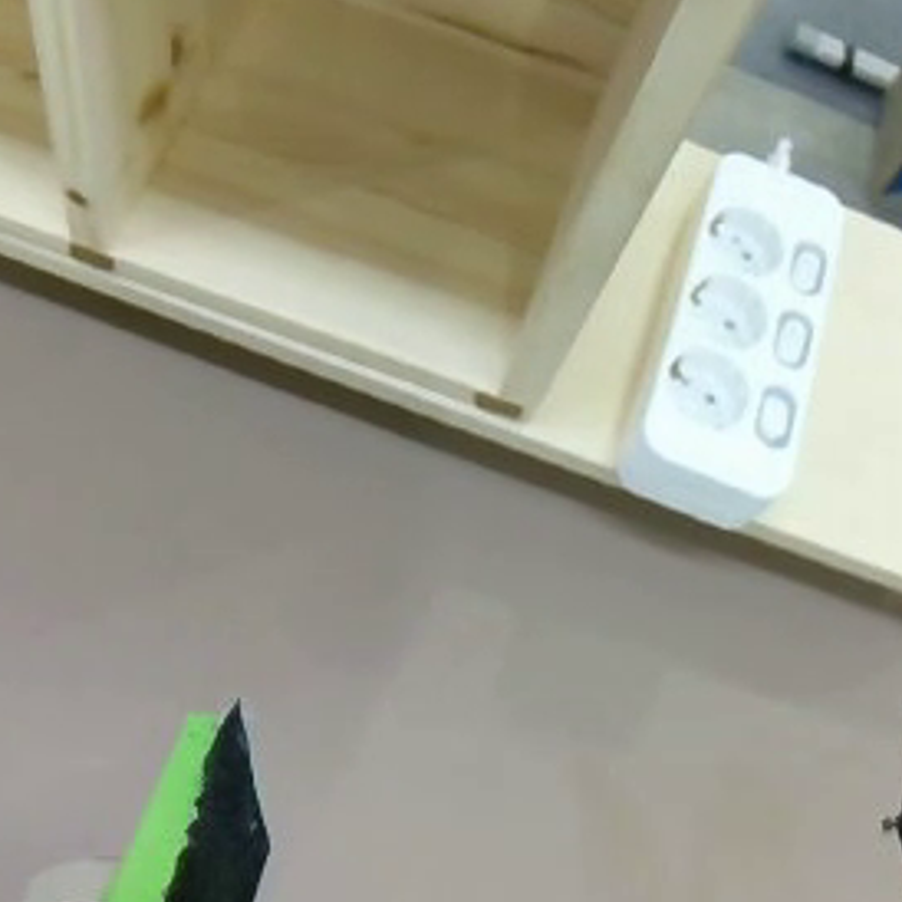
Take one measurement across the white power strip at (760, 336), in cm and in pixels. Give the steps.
Real span ~ 6.9 cm
Endpoints: (673, 308), (817, 355)
Span in the image = sqrt((817 - 673)**2 + (355 - 308)**2) = 151 px
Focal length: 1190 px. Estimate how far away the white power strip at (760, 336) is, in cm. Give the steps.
Depth = focal length * real span / span in the image = 1190 * 6.9 / 151 = 54.4 cm
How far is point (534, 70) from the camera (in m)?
0.573
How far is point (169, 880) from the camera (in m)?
0.103
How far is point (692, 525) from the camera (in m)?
0.576
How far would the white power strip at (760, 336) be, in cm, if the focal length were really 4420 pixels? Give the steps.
Depth = focal length * real span / span in the image = 4420 * 6.9 / 151 = 202.0 cm
